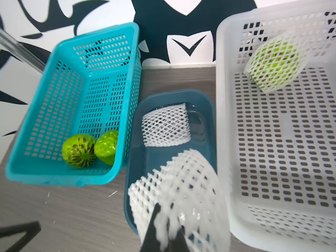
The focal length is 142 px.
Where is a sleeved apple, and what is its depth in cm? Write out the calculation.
Position in the image: (275, 63)
Opposite edges: (255, 83), (302, 38)
Apparent size = √((302 − 255)² + (83 − 38)²) = 65 px
Real size ≈ 12.0 cm
Distance = focal length × real size / apparent size = 142 × 12.0 / 65 = 26.2 cm
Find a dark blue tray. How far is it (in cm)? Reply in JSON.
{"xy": [128, 175], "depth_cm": 25.1}
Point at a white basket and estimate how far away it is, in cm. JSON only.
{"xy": [223, 109], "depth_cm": 20.5}
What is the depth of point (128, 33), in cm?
35.0
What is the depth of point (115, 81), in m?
0.43
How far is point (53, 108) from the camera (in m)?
0.36
